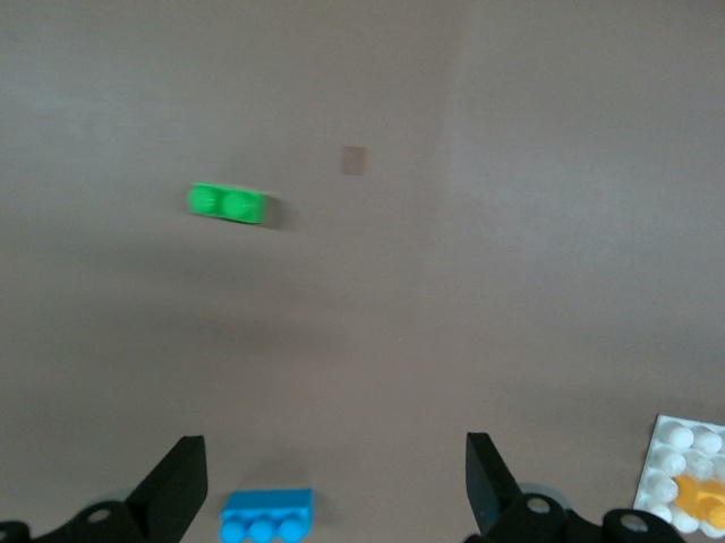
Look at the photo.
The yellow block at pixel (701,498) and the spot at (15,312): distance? Around 78.9 centimeters.
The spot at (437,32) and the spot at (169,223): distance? Around 34.7 centimeters.
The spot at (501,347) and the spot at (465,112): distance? Around 25.8 centimeters.
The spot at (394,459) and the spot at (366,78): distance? Around 42.2 centimeters.
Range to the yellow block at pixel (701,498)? Around 48.0 centimeters.
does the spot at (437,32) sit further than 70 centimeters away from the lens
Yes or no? No.
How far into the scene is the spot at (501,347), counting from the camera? Around 48.9 centimeters.
